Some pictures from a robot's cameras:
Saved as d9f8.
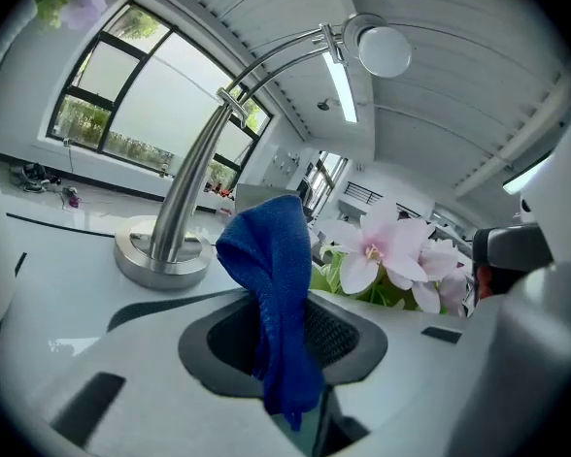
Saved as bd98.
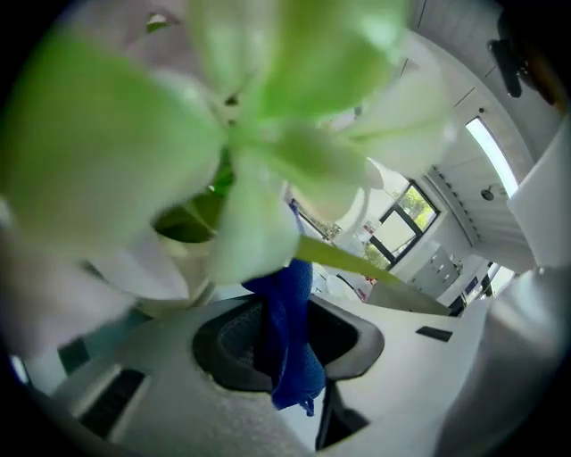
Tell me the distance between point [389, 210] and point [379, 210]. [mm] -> 221 millimeters
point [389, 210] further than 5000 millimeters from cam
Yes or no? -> no
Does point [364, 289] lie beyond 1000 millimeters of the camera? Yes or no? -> yes
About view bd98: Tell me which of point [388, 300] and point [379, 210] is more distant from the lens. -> point [379, 210]
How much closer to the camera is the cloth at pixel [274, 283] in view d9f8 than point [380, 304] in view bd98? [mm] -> 1468 millimeters
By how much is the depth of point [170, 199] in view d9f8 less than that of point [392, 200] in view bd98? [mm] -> 2148 millimeters
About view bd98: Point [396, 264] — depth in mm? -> 2302 millimeters
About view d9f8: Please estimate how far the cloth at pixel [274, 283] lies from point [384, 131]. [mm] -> 3105 millimeters
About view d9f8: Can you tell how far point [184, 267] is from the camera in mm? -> 160 millimeters
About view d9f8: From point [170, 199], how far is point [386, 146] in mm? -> 3422 millimeters
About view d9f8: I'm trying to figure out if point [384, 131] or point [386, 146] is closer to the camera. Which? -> point [384, 131]
